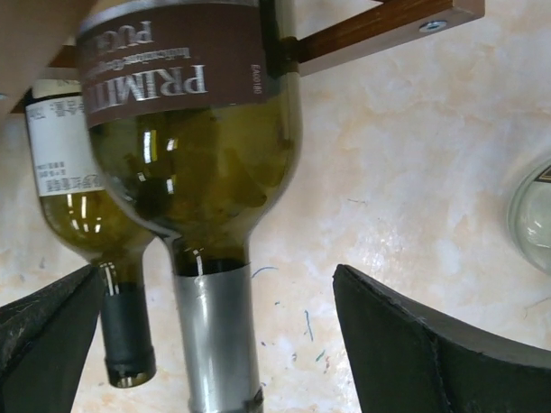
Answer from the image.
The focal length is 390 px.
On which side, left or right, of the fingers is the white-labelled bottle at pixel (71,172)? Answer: Going by the photo, left.
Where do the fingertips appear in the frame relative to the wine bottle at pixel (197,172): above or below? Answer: In the frame, the fingertips are below the wine bottle at pixel (197,172).
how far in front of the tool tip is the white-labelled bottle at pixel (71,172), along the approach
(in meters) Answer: 0.058 meters from the fingertips.
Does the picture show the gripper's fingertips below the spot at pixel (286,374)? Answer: No.
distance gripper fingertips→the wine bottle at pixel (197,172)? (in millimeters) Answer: I estimate 48 millimeters.
